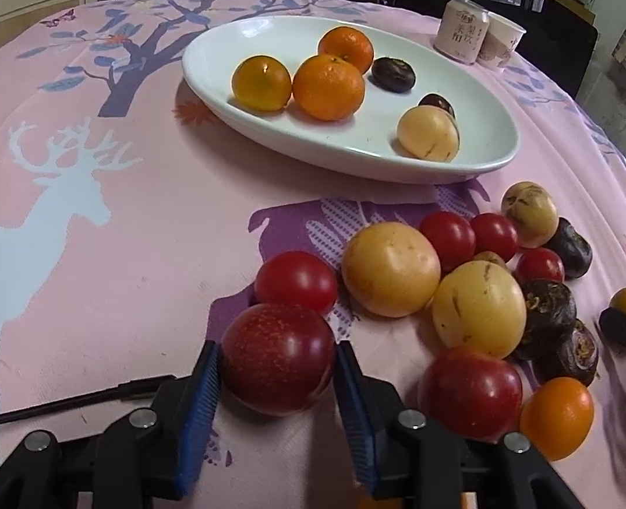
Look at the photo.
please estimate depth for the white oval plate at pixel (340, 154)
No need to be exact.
16 cm
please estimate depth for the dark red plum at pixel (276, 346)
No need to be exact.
10 cm
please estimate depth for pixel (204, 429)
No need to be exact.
9 cm
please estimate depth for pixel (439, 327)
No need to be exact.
14 cm
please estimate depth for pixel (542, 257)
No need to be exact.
17 cm
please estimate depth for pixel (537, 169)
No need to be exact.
27 cm
